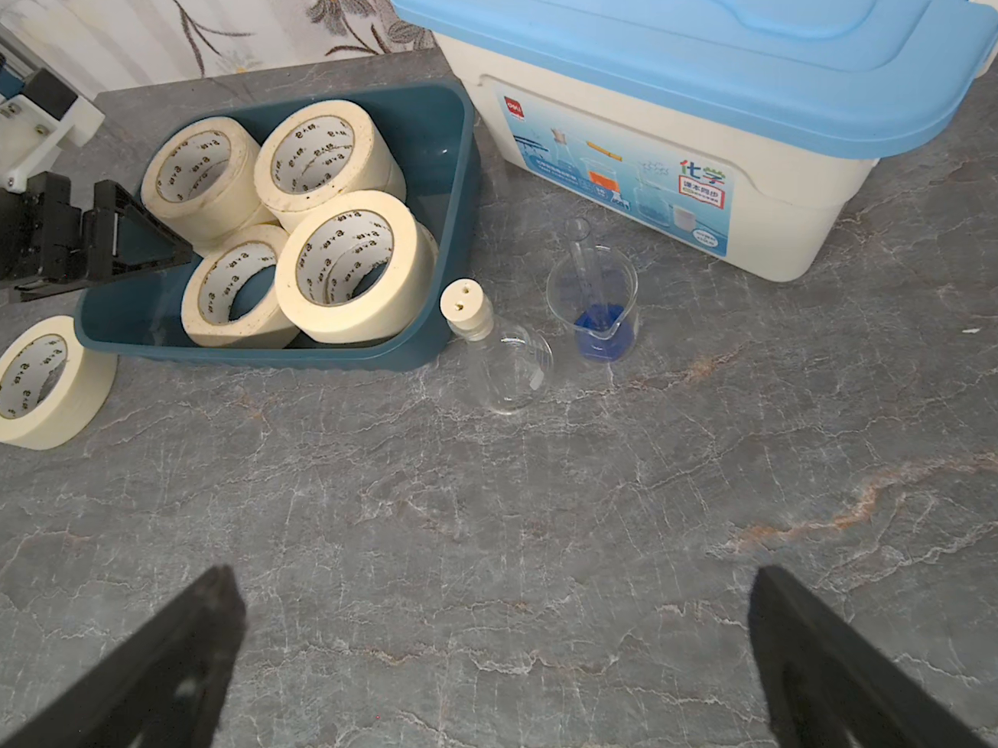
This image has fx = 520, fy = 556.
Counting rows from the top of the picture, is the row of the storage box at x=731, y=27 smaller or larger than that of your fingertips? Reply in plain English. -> The row number is smaller for the storage box at x=731, y=27.
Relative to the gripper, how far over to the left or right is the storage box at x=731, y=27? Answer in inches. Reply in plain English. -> Estimate: 4.4 in right.
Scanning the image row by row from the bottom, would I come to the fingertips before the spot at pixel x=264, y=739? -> No.
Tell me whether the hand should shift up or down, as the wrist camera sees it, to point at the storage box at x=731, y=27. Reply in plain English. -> Shift up, then it points at the storage box at x=731, y=27.
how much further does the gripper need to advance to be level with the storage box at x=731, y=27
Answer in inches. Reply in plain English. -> Around 8.4 in forward.
